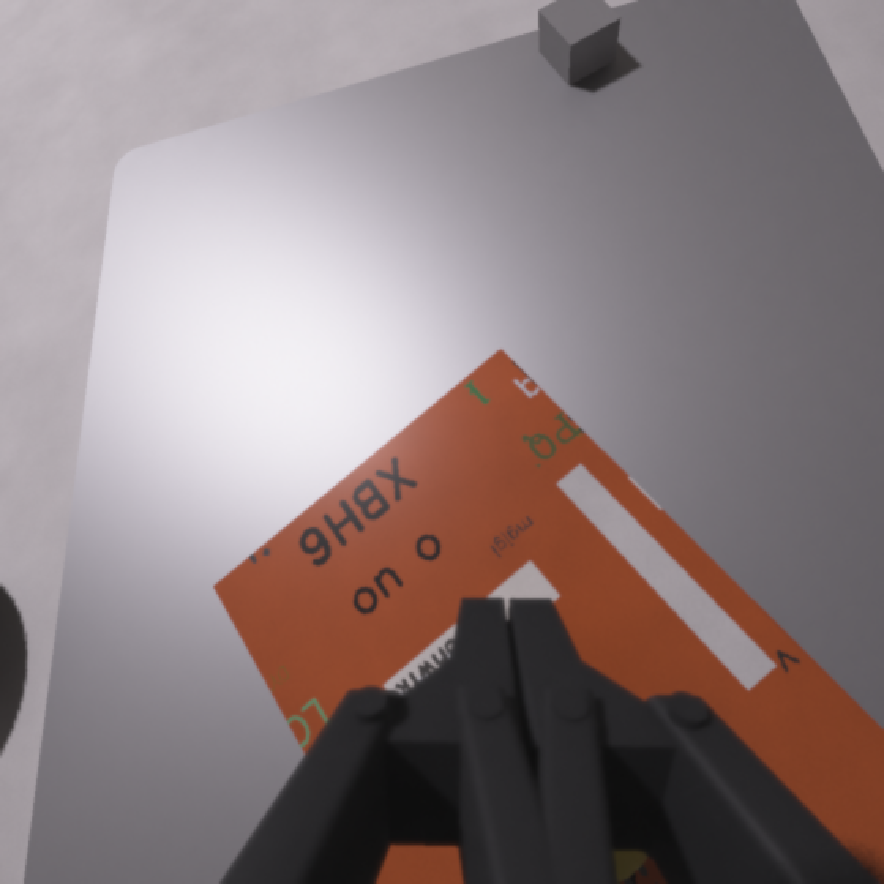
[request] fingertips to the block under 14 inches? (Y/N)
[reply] Y
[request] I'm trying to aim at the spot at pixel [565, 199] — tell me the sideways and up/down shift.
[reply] Right 1.6 inches, up 3.5 inches
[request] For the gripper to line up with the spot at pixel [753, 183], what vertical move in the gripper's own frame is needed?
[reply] Up 3.7 inches
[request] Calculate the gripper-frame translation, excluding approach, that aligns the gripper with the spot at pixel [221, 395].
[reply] Left 4.7 inches, up 0.2 inches
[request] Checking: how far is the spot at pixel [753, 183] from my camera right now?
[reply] 8.2 inches
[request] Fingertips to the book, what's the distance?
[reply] 3.0 inches
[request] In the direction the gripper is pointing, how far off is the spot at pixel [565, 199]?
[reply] 7.1 inches
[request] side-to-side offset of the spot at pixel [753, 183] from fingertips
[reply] Right 4.6 inches
